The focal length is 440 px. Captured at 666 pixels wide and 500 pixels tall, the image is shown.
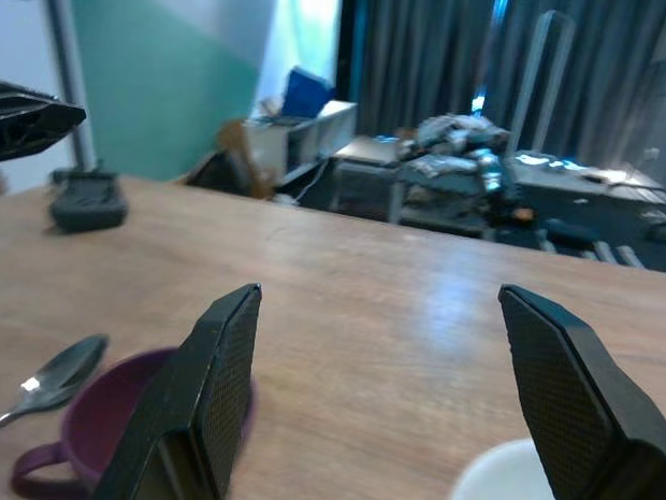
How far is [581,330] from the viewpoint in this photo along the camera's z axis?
8.2 centimetres

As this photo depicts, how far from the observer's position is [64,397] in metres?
0.28

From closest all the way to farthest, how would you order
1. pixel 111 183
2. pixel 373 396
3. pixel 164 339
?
pixel 373 396
pixel 164 339
pixel 111 183

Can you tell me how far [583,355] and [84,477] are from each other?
0.19 meters

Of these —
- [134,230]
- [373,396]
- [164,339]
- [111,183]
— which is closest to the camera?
[373,396]

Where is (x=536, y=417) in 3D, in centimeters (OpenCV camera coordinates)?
(4.2, 3.4, 8.9)

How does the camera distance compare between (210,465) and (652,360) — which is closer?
(210,465)

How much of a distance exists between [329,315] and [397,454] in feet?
0.51

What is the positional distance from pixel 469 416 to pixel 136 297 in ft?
1.01

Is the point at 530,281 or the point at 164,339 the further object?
the point at 530,281

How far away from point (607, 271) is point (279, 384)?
0.46 meters

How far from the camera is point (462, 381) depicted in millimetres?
343

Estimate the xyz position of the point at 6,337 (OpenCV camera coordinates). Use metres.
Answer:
(-0.260, 0.069, 0.347)

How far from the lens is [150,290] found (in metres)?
0.42

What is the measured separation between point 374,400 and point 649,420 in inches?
10.40

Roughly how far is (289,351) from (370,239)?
26.1cm

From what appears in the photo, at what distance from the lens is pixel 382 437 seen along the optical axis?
289 millimetres

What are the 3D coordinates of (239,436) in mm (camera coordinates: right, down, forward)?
(-18, 36, 85)

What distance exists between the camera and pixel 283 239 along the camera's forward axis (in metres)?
0.56

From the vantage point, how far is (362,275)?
0.49m

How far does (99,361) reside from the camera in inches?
12.21

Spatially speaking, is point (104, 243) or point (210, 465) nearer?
point (210, 465)

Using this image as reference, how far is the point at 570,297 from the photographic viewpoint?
1.595 ft
